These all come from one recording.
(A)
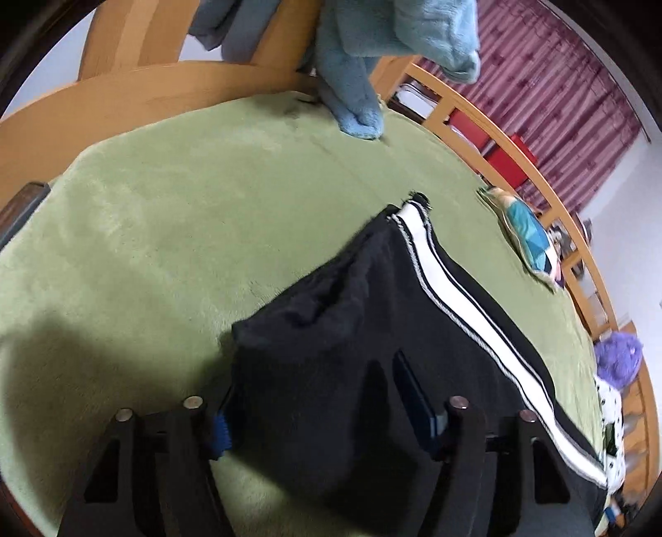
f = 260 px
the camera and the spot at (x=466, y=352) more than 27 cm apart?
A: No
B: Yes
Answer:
A
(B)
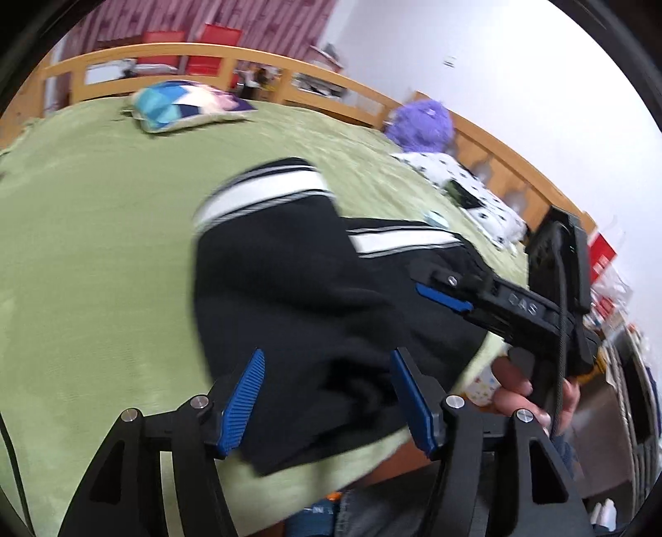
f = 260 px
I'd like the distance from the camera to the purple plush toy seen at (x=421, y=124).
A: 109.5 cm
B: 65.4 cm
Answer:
A
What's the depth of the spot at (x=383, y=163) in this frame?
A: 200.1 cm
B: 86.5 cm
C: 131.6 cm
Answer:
B
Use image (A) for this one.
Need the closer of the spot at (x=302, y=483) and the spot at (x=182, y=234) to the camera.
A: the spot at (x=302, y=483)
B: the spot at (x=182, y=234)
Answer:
A
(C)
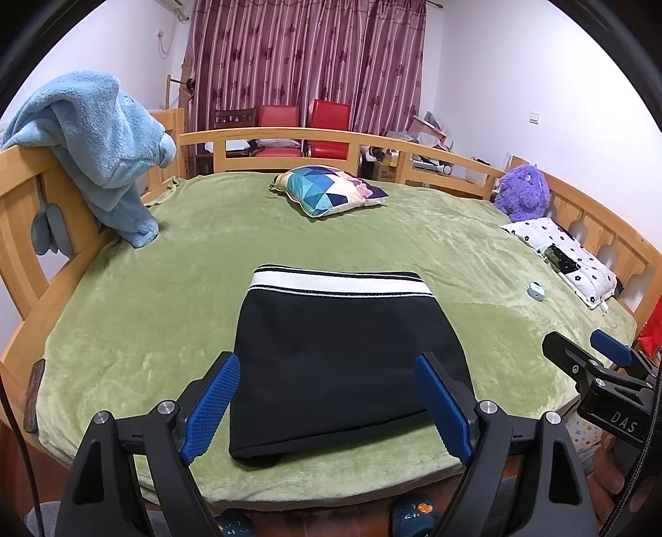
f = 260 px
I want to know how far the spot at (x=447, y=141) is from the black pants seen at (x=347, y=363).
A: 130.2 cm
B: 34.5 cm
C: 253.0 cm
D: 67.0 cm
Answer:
C
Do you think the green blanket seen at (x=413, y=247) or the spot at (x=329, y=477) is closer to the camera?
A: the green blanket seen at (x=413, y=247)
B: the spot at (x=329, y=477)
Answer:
B
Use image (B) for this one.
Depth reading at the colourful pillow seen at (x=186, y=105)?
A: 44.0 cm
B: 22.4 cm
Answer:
A
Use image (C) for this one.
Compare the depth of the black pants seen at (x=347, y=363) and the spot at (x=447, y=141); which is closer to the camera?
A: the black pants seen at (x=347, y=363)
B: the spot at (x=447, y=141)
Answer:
A
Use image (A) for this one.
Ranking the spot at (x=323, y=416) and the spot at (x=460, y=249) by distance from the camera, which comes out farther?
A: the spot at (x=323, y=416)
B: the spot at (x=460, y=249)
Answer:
B
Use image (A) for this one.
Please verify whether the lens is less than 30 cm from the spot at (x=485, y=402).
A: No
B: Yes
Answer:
B
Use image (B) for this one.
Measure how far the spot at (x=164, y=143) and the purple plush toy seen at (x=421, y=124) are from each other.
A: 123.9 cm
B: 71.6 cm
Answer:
A
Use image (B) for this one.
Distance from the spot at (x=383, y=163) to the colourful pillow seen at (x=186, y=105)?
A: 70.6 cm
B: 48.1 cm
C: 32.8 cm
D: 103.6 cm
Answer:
A
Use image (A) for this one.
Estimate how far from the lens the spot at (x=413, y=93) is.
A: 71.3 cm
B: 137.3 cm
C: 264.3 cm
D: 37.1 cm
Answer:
B
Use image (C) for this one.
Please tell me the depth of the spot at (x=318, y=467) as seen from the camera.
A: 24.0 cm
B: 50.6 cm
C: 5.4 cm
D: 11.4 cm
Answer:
A
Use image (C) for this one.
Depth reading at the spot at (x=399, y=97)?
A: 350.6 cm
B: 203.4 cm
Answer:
B
